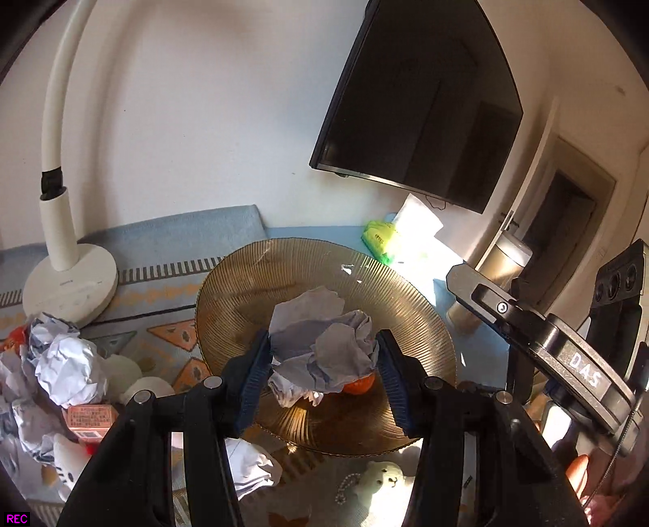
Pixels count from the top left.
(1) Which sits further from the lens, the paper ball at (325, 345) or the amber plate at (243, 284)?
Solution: The more distant is the amber plate.
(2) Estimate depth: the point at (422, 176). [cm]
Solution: I'd estimate 47.8 cm.
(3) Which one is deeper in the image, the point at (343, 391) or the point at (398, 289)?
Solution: The point at (398, 289), it's more distant.
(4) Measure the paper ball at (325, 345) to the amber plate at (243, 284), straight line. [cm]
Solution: About 17.5 cm apart.
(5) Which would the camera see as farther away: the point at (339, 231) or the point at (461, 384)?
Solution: I think the point at (339, 231).
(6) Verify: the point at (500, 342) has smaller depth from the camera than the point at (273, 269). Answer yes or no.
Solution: No.
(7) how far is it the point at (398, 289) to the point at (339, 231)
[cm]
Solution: Best guess: 27.5 cm.
